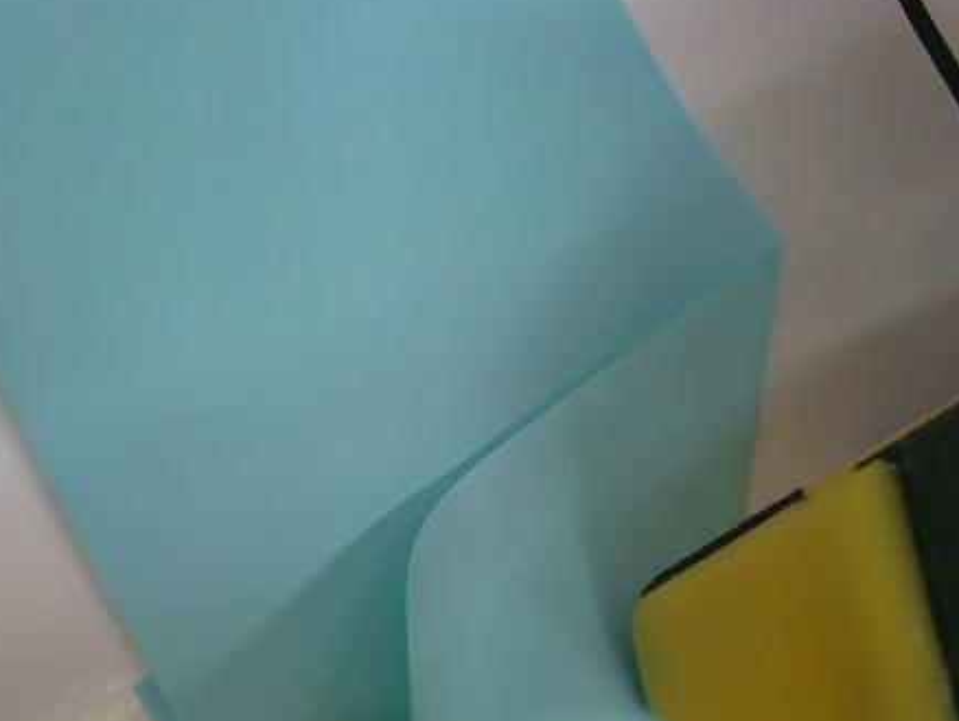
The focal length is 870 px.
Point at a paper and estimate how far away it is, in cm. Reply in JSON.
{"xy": [276, 224], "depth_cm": 10.5}
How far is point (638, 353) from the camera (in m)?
0.111
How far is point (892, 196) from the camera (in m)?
0.121
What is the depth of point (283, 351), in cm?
10.3
